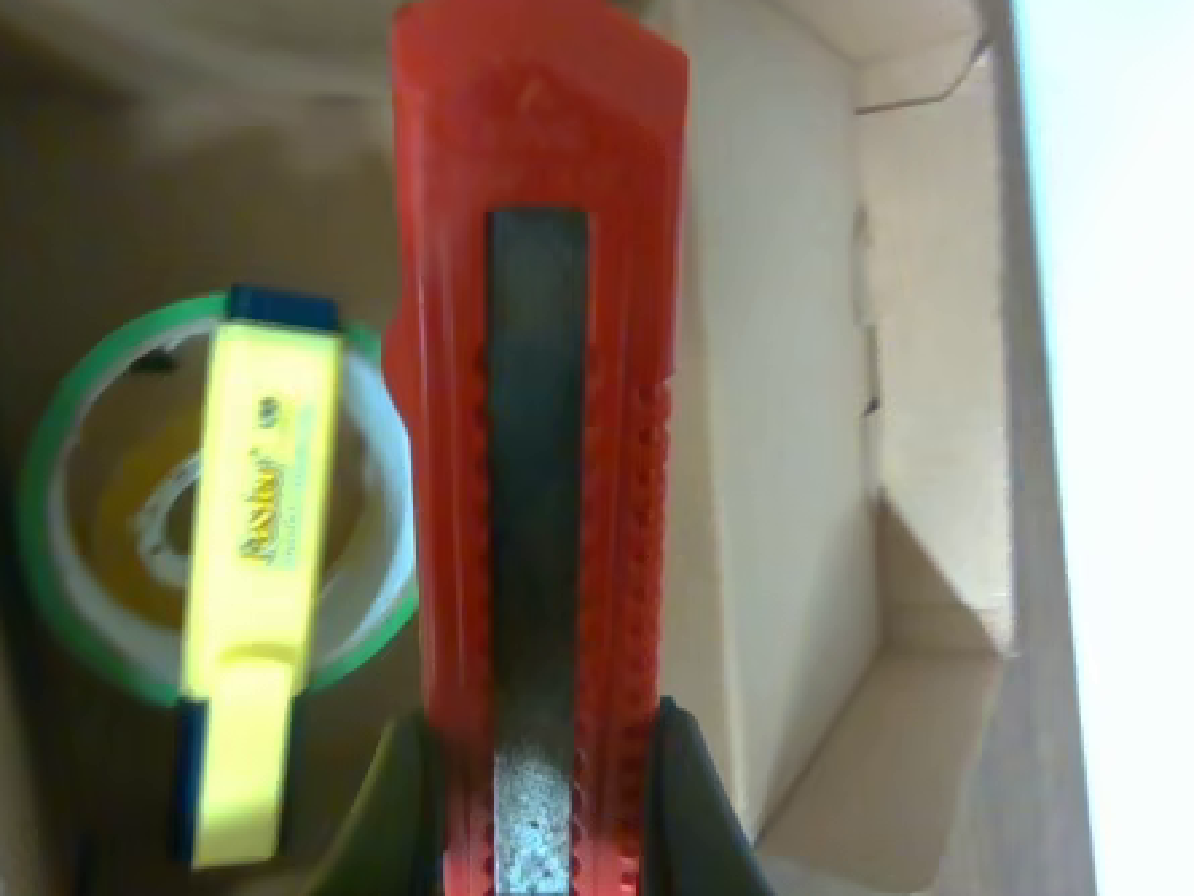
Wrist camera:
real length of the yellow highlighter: 115 millimeters
